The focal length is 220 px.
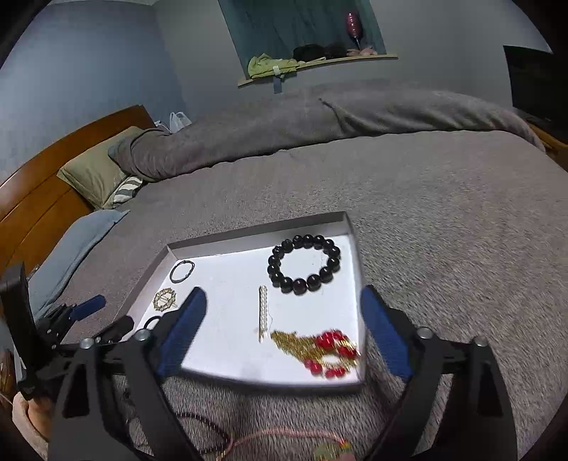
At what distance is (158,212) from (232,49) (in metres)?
2.028

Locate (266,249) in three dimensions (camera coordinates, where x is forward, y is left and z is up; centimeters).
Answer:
(29.0, 2.0, -2.3)

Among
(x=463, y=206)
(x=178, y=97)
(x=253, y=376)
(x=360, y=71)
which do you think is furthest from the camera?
(x=178, y=97)

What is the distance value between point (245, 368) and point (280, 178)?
388mm

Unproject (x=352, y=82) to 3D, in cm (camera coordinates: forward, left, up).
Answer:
(92.6, -38.2, 80.5)

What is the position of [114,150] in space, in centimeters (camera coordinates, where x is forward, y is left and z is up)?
(86.4, 90.1, 44.6)

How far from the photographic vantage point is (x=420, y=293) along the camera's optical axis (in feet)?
0.539

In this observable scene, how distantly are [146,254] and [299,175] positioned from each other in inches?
14.44

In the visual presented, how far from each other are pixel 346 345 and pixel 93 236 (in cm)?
84.0

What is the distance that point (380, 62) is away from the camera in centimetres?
144.6

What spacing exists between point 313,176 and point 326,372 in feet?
1.211

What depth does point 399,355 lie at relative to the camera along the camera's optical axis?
64mm

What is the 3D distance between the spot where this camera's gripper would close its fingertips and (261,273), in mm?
132

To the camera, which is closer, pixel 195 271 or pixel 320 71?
pixel 195 271

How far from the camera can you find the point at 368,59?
4.772ft

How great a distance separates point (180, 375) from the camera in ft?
0.554

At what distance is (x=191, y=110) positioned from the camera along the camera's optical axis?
200.3 centimetres

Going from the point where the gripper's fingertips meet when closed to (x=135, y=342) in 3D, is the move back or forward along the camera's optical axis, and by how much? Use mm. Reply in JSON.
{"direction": "back", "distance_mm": 67}

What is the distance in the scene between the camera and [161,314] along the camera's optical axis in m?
0.250

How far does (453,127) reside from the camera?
1.411 feet

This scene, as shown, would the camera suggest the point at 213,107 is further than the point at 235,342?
Yes

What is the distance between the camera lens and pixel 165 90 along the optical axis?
5.333 feet

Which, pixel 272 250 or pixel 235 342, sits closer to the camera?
pixel 235 342

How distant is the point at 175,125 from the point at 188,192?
1.576 m

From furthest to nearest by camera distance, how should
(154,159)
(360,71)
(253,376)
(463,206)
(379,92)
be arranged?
(360,71), (154,159), (379,92), (463,206), (253,376)

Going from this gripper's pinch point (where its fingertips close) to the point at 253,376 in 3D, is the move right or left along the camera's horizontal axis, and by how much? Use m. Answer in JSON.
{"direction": "left", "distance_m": 0.025}

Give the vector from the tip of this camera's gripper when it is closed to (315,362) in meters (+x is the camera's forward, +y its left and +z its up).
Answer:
(0.021, -0.026, -0.067)
